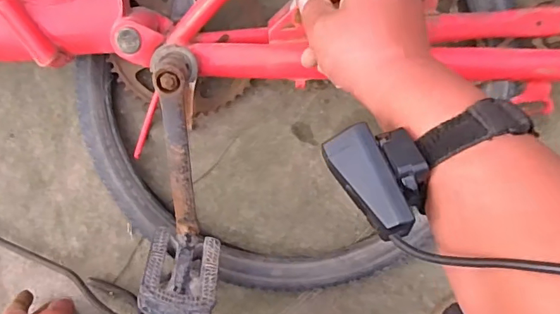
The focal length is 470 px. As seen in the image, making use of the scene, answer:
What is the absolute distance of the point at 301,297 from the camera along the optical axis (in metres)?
0.58

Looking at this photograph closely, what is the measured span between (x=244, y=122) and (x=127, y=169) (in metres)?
0.15

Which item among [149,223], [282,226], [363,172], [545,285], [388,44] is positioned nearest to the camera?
[545,285]

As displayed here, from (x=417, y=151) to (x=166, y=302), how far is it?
0.24 metres

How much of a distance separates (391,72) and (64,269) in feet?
1.45

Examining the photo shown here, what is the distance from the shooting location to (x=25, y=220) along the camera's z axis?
1.737 ft

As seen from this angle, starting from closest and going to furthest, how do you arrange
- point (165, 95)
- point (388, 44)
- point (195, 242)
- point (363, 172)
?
1. point (363, 172)
2. point (388, 44)
3. point (165, 95)
4. point (195, 242)

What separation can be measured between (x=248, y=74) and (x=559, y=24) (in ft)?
1.05

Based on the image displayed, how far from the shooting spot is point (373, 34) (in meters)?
0.33

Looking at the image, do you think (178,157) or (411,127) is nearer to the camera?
(411,127)

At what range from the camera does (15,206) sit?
525 mm

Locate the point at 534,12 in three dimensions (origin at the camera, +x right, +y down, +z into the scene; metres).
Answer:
(0.244, -0.141, 0.534)

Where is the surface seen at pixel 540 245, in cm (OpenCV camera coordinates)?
(11.6, 4.2, 24.0)

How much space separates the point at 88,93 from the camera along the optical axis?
495 mm

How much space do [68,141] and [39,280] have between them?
0.596 ft

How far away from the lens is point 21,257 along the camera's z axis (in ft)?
1.75

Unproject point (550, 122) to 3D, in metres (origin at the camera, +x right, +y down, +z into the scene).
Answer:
(0.306, -0.037, 0.622)

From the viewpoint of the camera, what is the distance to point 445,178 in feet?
0.94

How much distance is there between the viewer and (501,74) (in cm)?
43.5

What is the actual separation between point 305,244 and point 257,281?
0.257 ft

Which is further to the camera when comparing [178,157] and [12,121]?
[12,121]

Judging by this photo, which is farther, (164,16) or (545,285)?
(164,16)

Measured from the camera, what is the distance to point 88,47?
17.38 inches
